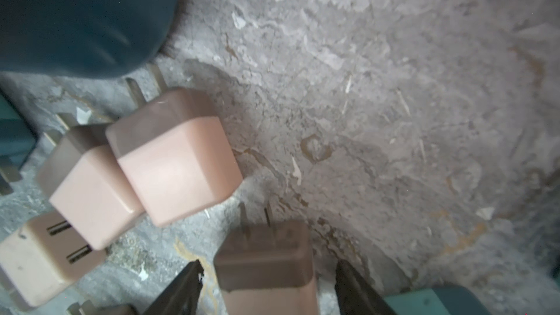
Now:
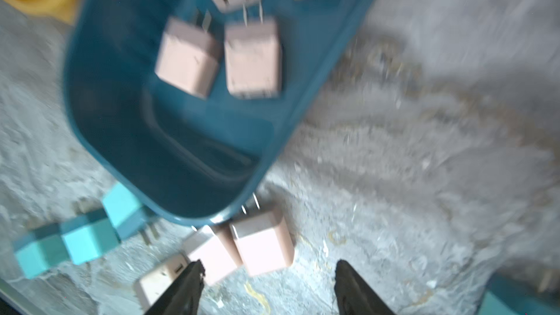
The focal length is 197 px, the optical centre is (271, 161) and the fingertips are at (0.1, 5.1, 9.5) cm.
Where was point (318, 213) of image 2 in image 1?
[282, 107]
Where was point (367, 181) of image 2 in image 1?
[373, 28]
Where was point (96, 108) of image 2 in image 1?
out of view
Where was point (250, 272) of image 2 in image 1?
[157, 217]
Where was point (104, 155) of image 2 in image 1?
out of view
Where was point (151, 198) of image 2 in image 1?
out of view
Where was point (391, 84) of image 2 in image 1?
out of view
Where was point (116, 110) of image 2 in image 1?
out of view
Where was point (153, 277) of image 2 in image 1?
[10, 244]
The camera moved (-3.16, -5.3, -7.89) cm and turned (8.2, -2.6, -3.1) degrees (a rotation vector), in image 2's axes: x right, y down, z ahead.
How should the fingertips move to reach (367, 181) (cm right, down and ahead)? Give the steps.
Match in image 1: (373, 28)
Lens distortion: small
With the camera's turn undone = (373, 28) rotated by (-8.2, 2.6, 3.1) degrees = (382, 68)
Parallax in y = 68 - 181 = -113 px
Pixels from centre = 68 - 161 = -93 px
Depth = (focal length * move down - pixels from centre * move ahead) / parallax = (197 * (-5.3) - (-93) * (-7.89)) / (-113) = (-1044.1 - 733.77) / (-113) = -1777.87 / (-113) = 15.7 cm
Right of the camera = (x - centre x) * depth / focal length = (367 - 271) * 15.7 / 197 = 7.7 cm
Down from the camera = (y - centre y) * depth / focal length = (181 - 161) * 15.7 / 197 = 1.6 cm
From the fingertips = (right, down, depth) - fingertips = (7.7, 1.6, 15.7) - (0.1, 5.1, 9.5) = (7.6, -3.5, 6.2) cm
Between the fingers? no
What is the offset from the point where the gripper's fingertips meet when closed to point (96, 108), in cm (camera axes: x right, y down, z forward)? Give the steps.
Match in image 1: out of view, so can't triangulate
Depth ~ 16.2 cm
Right of the camera ~ -14.4 cm
Down from the camera ~ -4.1 cm
From the fingertips = (right, down, depth) - fingertips = (-14.4, -4.1, 16.2) - (0.1, 5.1, 9.5) = (-14.5, -9.2, 6.7) cm
Between the fingers? no
